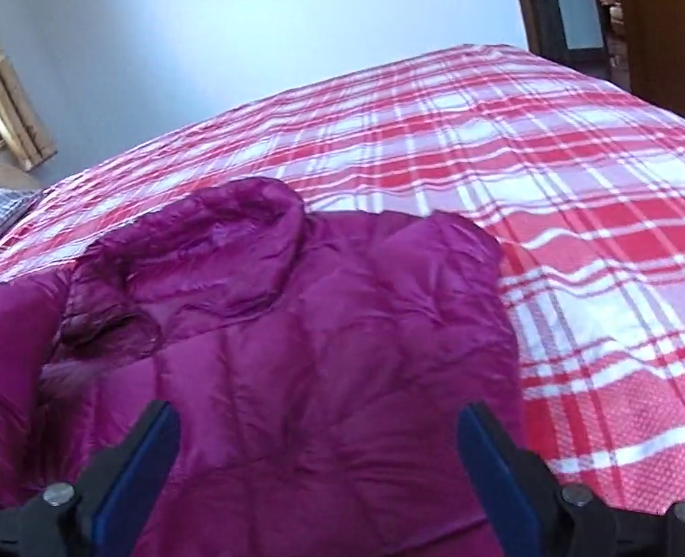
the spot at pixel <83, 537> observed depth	56 mm.
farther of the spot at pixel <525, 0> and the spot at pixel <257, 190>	The spot at pixel <525, 0>.
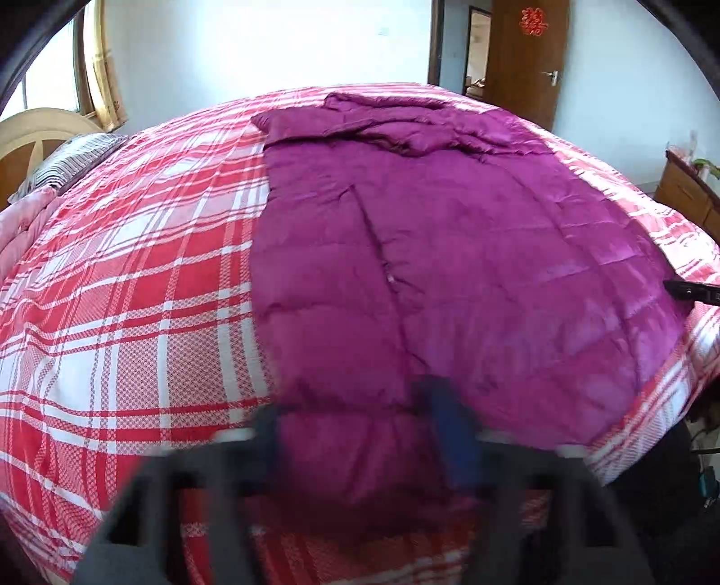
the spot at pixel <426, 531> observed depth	84 mm.
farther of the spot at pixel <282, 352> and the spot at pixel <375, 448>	The spot at pixel <282, 352>.
